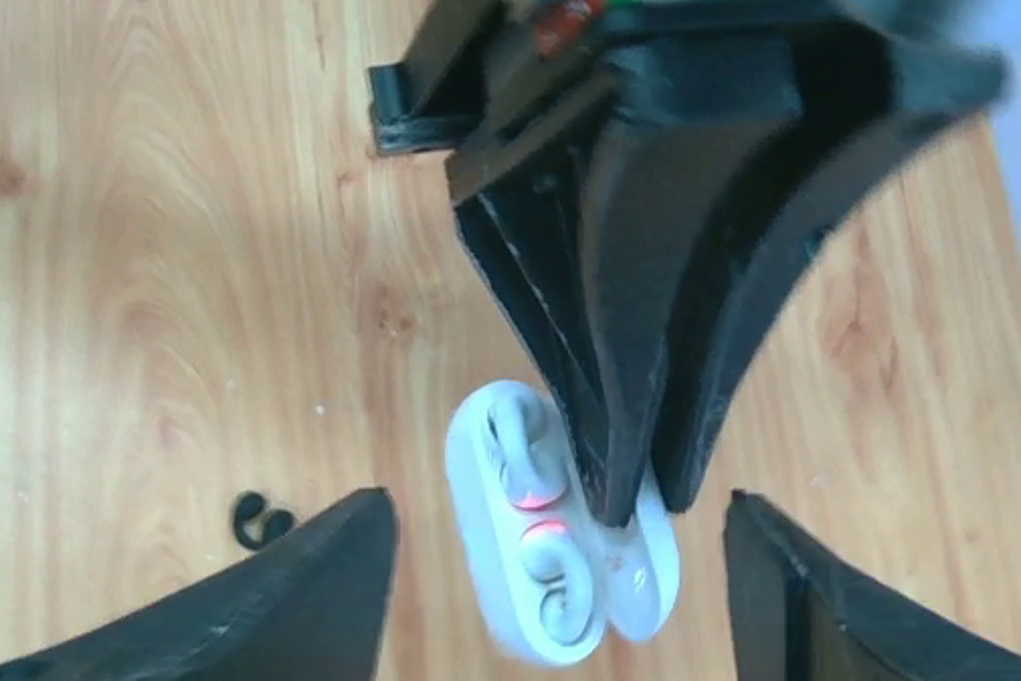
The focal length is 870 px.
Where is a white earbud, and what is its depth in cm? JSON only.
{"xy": [536, 475], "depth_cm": 19.6}
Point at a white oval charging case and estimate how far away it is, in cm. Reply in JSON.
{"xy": [577, 576], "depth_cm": 19.6}
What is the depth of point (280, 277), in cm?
40.3
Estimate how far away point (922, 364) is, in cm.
53.5
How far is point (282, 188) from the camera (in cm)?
41.3
